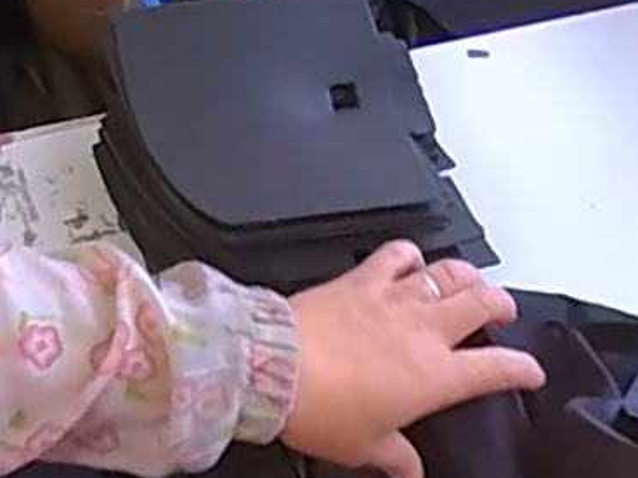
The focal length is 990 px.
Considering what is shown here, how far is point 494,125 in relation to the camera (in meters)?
0.782

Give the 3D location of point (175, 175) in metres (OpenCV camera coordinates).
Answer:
(-0.091, -0.040, 0.617)

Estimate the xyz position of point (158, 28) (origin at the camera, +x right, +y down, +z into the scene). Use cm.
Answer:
(-11.3, -14.8, 67.8)

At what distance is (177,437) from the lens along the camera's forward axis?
394mm

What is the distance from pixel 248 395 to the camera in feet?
1.327

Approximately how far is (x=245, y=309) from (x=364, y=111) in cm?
28.9

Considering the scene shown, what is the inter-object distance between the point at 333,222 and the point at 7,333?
254mm

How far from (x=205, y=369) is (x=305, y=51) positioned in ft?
1.152

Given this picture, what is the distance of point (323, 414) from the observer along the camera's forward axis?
0.433m

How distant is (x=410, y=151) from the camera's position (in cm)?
64.7

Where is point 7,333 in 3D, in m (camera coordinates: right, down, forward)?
(-0.117, 0.035, 0.368)

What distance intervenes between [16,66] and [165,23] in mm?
832

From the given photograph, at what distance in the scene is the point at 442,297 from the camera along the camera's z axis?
47.8 cm

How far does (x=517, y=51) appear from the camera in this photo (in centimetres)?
84.4

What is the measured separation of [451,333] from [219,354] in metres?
0.127

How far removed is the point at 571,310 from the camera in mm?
650

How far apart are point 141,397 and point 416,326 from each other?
0.433 feet

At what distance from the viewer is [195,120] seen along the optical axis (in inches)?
25.38
